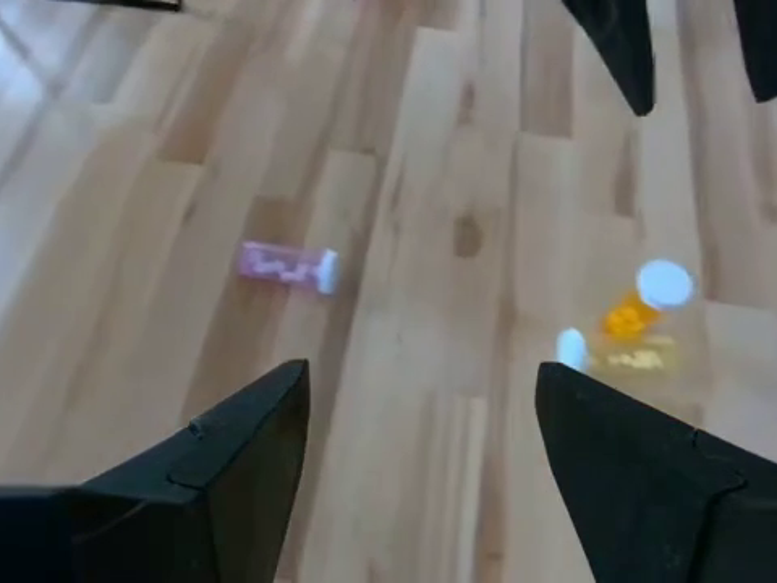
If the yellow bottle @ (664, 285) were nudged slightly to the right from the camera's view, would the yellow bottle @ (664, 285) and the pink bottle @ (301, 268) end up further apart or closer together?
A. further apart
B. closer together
A. further apart

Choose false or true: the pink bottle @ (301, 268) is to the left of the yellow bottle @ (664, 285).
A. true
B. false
A. true

